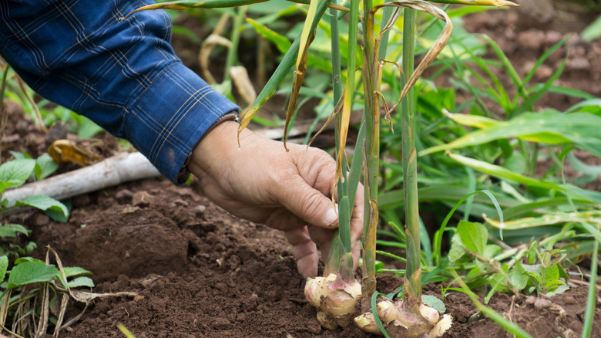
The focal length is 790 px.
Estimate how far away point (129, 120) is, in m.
0.741
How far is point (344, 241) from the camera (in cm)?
62.9
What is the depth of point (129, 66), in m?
0.726
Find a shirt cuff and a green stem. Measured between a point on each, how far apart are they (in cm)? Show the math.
Shirt cuff: pixel (174, 119), depth ≈ 72.8 cm
Green stem: pixel (410, 166), depth ≈ 58.1 cm
Offset across the image ≈ 20.0 cm
Depth offset = 72.8 - 58.1 = 14.7 cm
Straight-line distance = √(offset across the image² + depth offset²) = √(20.0² + 14.7²) = 24.8 cm
